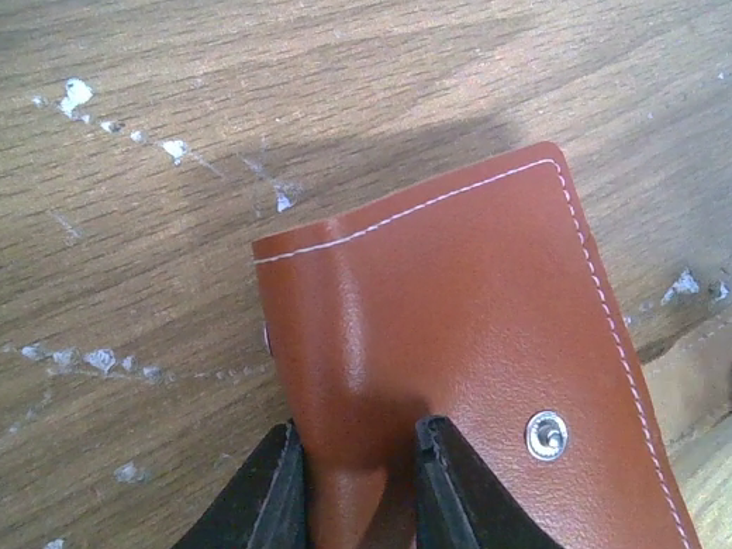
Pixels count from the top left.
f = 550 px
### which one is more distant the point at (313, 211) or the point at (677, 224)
the point at (677, 224)

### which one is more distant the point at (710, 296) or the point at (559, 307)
the point at (710, 296)

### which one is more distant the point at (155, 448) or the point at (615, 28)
the point at (615, 28)

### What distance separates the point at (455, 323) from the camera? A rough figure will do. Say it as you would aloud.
ten centimetres

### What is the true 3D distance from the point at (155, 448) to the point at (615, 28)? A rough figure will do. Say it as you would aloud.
fourteen centimetres

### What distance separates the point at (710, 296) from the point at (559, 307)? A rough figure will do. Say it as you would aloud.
six centimetres

